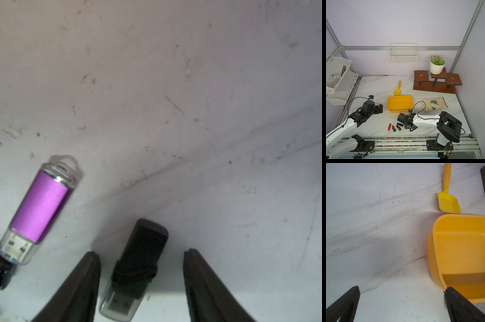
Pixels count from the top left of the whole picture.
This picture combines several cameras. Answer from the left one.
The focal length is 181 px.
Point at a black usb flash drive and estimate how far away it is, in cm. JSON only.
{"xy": [145, 242], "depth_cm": 9.1}
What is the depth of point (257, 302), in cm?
10.5
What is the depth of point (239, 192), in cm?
9.3
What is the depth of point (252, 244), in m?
0.098
